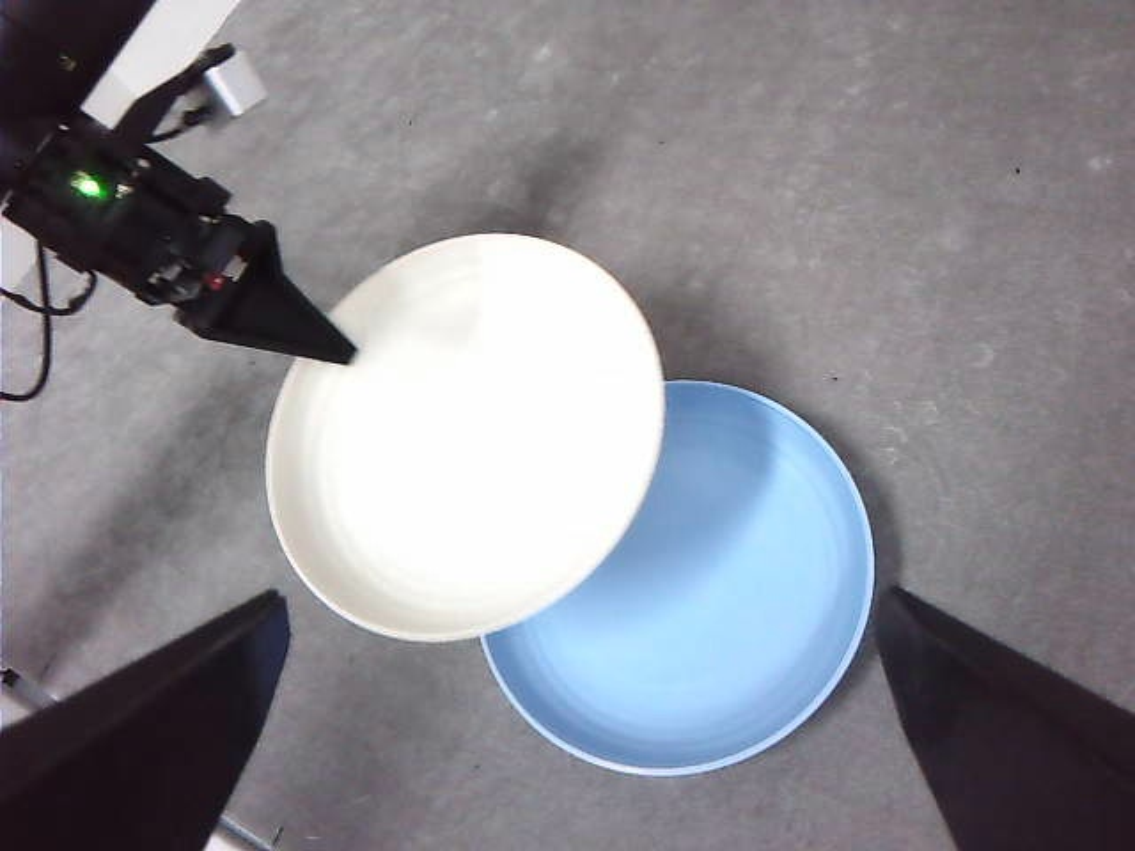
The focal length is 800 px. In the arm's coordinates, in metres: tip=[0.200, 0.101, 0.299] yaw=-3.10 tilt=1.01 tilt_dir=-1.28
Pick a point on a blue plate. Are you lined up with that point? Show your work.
Blue plate: at (708, 603)
Going straight down, the gripper lands at: (818, 836)
Gap right in the picture ≈ -0.036 m
Gap up in the picture ≈ 0.104 m
Picture right, in the arm's axes = (cos(yaw), sin(yaw)) = (cos(-3.10), sin(-3.10)) = (-0.999, -0.042)
Picture up, in the arm's axes = (-sin(yaw), cos(yaw)) = (0.042, -0.999)
Move = gap right * picture right + gap up * picture up = -0.036 * (-0.999, -0.042) + 0.104 * (0.042, -0.999) = (0.040, -0.102) m
Target = tip + move = (0.200, 0.101) + (0.040, -0.102) = (0.240, -0.001) m
Distance to move = sqrt(0.040^2 + (-0.102)^2) = 0.110 m
Lined up (within 0.02 m)? 0.110 >= 0.02, so no
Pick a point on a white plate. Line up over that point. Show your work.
White plate: at (467, 437)
Going straight down, the gripper lands at: (818, 836)
Gap right in the picture ≈ -0.134 m
Gap up in the picture ≈ 0.175 m
Picture right, in the arm's axes = (cos(yaw), sin(yaw)) = (cos(-3.10), sin(-3.10)) = (-0.999, -0.042)
Picture up, in the arm's axes = (-sin(yaw), cos(yaw)) = (0.042, -0.999)
Move = gap right * picture right + gap up * picture up = -0.134 * (-0.999, -0.042) + 0.175 * (0.042, -0.999) = (0.141, -0.169) m
Target = tip + move = (0.200, 0.101) + (0.141, -0.169) = (0.341, -0.068) m
Distance to move = sqrt(0.141^2 + (-0.169)^2) = 0.220 m
Lined up to begin with (within 0.02 m)? 0.220 >= 0.02, so no
